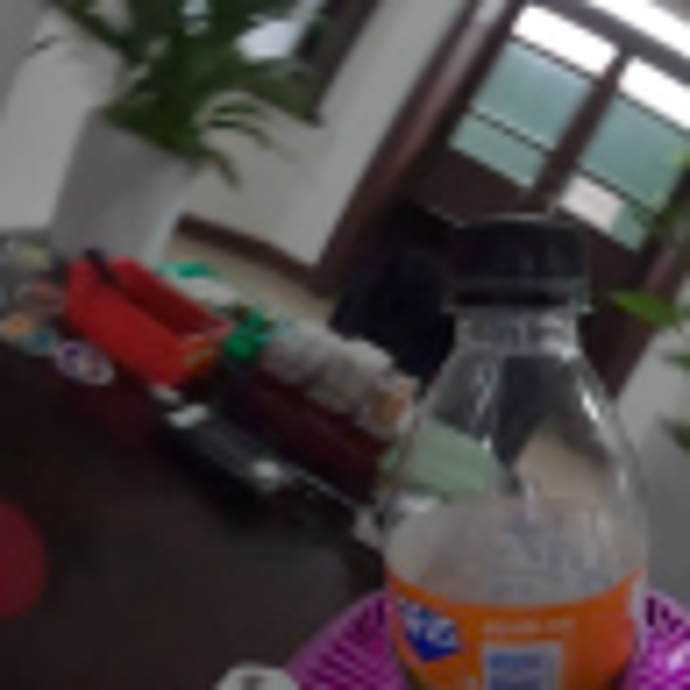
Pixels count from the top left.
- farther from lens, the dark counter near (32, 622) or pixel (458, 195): Pixel (458, 195).
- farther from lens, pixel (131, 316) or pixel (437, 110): Pixel (437, 110).
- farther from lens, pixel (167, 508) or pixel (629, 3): Pixel (629, 3).
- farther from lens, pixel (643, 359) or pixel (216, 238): Pixel (216, 238).
